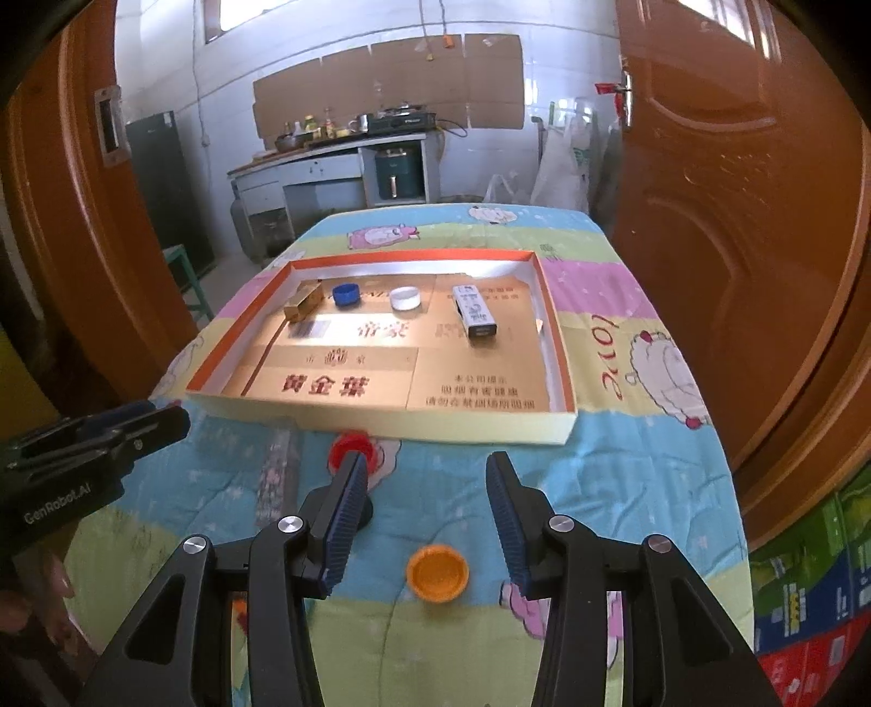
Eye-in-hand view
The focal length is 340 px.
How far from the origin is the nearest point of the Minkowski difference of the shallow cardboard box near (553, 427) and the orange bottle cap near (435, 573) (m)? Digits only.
0.070
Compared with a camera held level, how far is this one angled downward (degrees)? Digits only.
41
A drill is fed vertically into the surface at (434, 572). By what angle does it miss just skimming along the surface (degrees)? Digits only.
81
